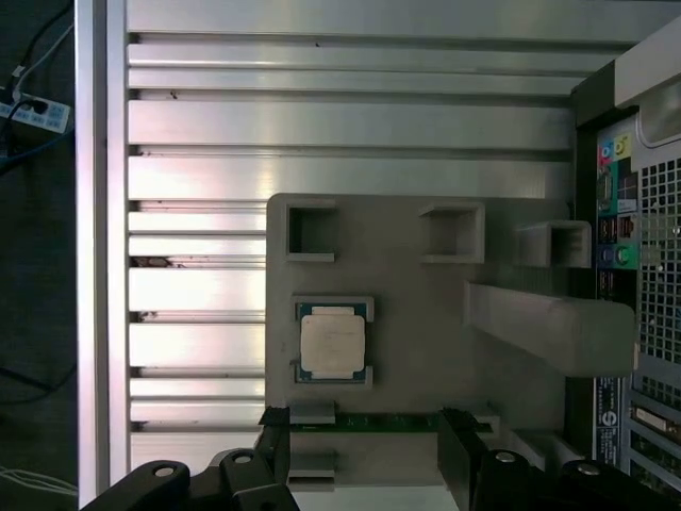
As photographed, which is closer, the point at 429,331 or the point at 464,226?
the point at 464,226

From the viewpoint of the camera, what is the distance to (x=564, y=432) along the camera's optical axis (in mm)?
304

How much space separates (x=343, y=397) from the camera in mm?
299

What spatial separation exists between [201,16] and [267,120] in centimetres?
8.8

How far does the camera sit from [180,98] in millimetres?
301

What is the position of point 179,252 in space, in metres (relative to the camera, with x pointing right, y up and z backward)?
(-0.116, 0.006, -0.301)

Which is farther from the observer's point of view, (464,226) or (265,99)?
(265,99)

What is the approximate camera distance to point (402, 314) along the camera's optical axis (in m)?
0.299

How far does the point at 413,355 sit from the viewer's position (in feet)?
0.986

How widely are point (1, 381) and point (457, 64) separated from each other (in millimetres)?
1366

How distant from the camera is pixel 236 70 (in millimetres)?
299

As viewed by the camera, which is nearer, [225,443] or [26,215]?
[225,443]

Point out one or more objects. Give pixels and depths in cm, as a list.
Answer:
- moulded plastic holder tray (415,266): 29.9 cm
- ribbed aluminium table (320,117): 30.2 cm
- small flat square cpu (331,343): 28.3 cm

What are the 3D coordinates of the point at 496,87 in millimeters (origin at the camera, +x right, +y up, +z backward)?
(114, 126, -305)

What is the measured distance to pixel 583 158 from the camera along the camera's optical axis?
290 millimetres

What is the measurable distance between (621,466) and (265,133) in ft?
1.129

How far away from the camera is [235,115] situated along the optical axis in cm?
30.0

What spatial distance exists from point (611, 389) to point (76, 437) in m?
1.289
